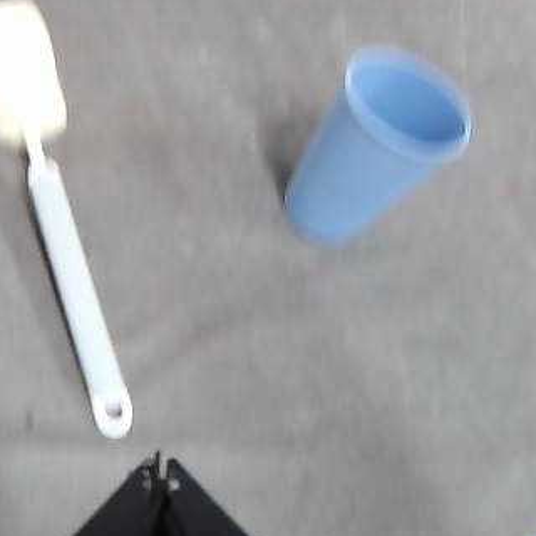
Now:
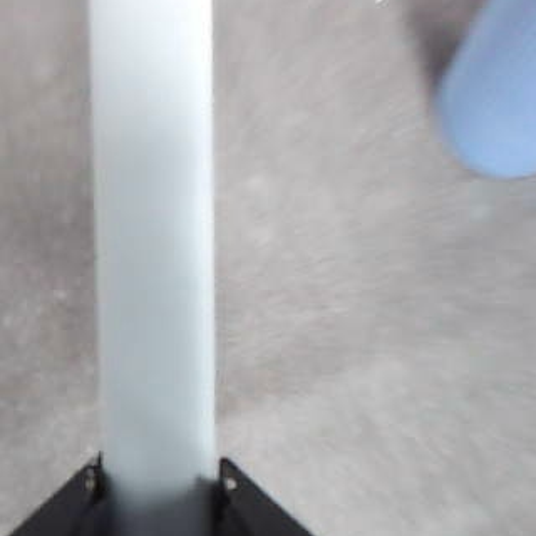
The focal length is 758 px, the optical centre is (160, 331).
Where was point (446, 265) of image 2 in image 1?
[291, 285]
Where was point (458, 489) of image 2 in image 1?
[301, 406]
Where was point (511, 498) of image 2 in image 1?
[332, 414]
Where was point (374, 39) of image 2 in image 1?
[247, 163]
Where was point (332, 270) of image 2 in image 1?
[225, 278]
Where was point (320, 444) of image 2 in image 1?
[220, 371]
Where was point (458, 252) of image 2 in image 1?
[297, 279]
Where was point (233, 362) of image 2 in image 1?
[167, 319]
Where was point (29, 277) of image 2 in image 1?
[41, 254]
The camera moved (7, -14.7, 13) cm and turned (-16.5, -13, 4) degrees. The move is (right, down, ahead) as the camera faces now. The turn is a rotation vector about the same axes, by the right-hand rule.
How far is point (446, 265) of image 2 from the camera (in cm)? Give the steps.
Match in image 1: (291, 285)
Lens distortion: small
With the camera's turn undone = (291, 285) rotated by (16.5, 13, -4) degrees = (483, 26)
Shift in y = 26 - 265 = -239 px
Pixels from centre = 26 - 331 = -305 px
Depth = (focal length · move down - pixels from centre · move ahead) / shift = (758 · (-14.7) - (-305) · 13) / (-239) = (-11142.6 - (-3965)) / (-239) = -7177.6 / (-239) = 30.0 cm
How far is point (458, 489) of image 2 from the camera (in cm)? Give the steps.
Match in image 1: (301, 406)
Lens distortion: small
With the camera's turn undone = (301, 406) rotated by (16.5, 13, -4) degrees = (493, 165)
Shift in y = 165 - 489 = -324 px
Pixels from centre = 165 - 331 = -166 px
Depth = (focal length · move down - pixels from centre · move ahead) / shift = (758 · (-14.7) - (-166) · 13) / (-324) = (-11142.6 - (-2158)) / (-324) = -8984.6 / (-324) = 27.7 cm
